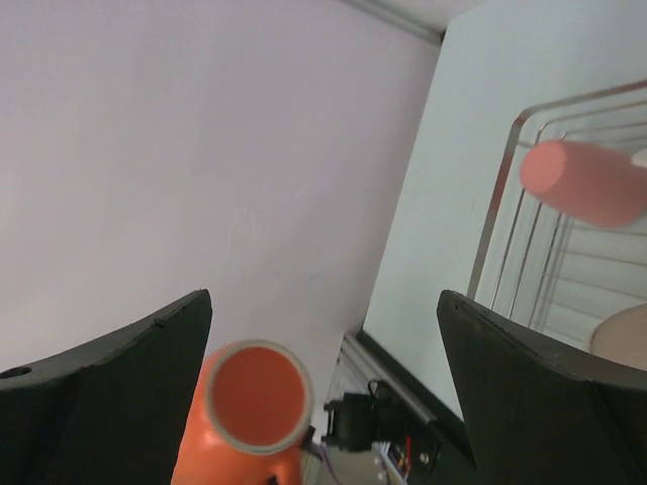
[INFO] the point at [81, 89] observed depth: 70.6 centimetres.
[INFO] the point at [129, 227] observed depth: 77.6 centimetres.
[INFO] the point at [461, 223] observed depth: 66.7 centimetres.
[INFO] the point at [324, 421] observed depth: 63.2 centimetres.
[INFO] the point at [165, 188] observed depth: 78.2 centimetres.
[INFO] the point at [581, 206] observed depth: 37.8 centimetres.
